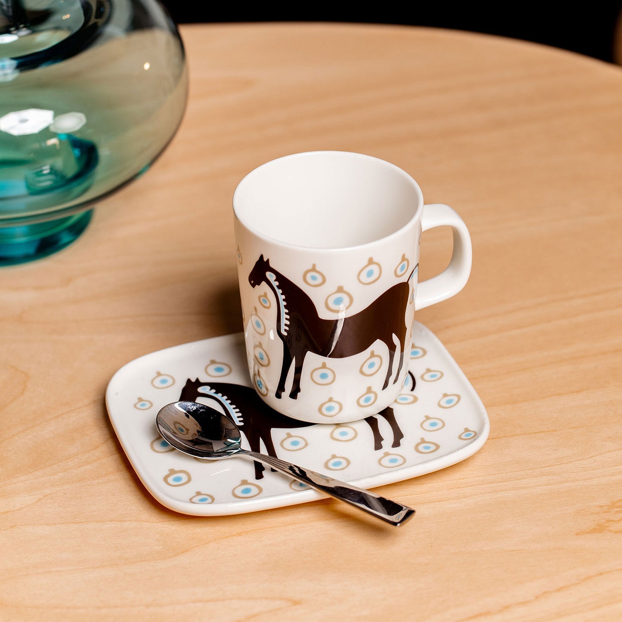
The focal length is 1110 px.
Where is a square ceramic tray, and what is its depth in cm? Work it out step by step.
Pixel: (314, 447)
Endpoints: (118, 431), (488, 425)
Span in pixels = √((488 − 118)² + (431 − 425)²) = 370 px
Actual span ≈ 16.0 cm
Depth = focal length × actual span / span in pixels = 1110 × 16.0 / 370 = 48.0 cm
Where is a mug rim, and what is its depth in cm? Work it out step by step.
Pixel: (335, 249)
Endpoints: (234, 204), (422, 202)
Span in pixels = √((422 − 234)² + (204 − 202)²) = 188 px
Actual span ≈ 7.6 cm
Depth = focal length × actual span / span in pixels = 1110 × 7.6 / 188 = 44.9 cm
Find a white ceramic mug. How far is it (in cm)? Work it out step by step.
Pixel: (336, 280)
Endpoints: (325, 422), (345, 153)
Span in pixels = √((345 − 325)² + (422 − 153)²) = 270 px
Actual span ≈ 11.4 cm
Depth = focal length × actual span / span in pixels = 1110 × 11.4 / 270 = 46.9 cm
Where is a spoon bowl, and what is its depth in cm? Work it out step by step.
Pixel: (198, 430)
Endpoints: (157, 415), (240, 447)
Span in pixels = √((240 − 157)² + (447 − 415)²) = 89 px
Actual span ≈ 3.8 cm
Depth = focal length × actual span / span in pixels = 1110 × 3.8 / 89 = 47.4 cm
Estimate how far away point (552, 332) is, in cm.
54.2
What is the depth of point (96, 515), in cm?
45.5
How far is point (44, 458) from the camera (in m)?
0.48
